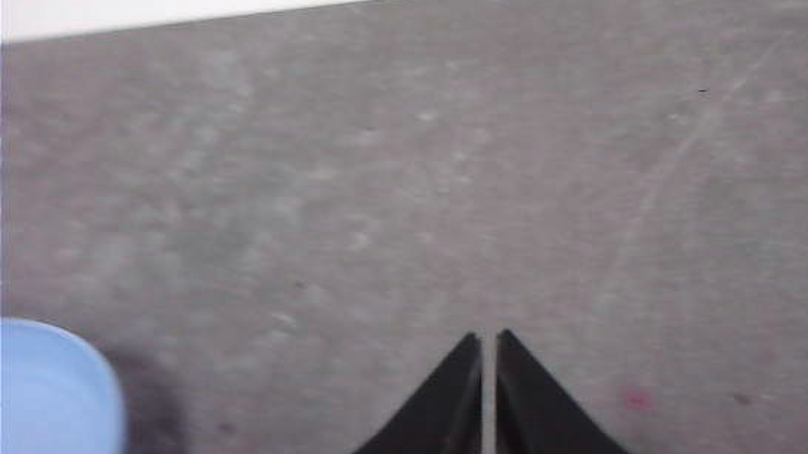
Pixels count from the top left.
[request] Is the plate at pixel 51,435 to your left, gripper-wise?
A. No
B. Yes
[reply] B.
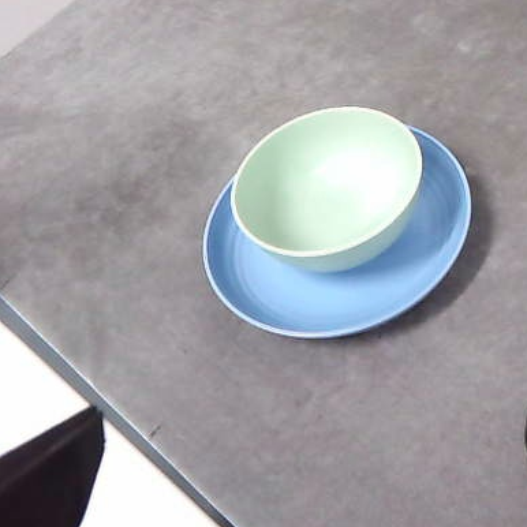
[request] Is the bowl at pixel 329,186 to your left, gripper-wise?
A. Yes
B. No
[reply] B.
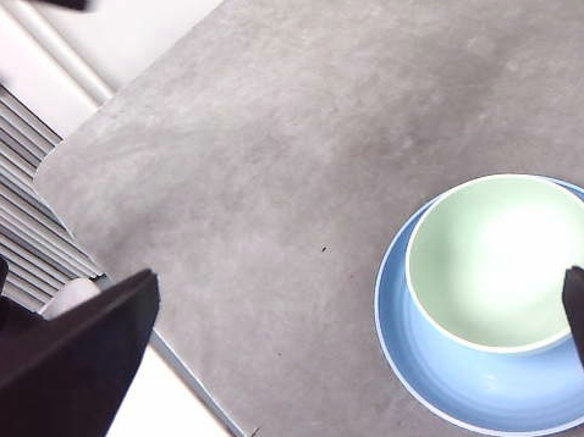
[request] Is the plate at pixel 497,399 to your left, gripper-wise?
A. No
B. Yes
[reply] A.
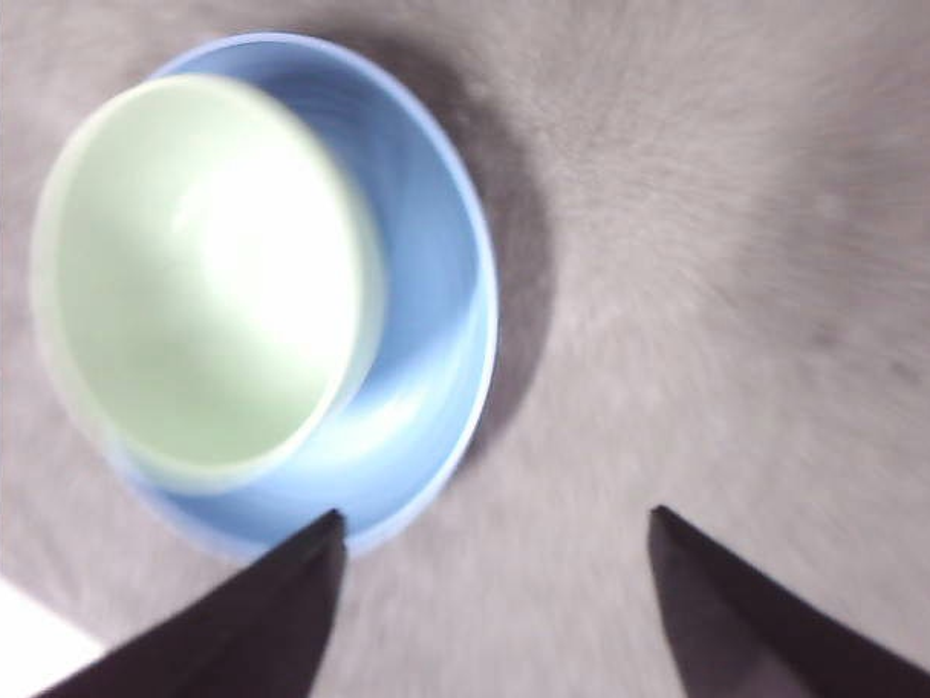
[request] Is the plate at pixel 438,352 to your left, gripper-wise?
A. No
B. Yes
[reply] B.
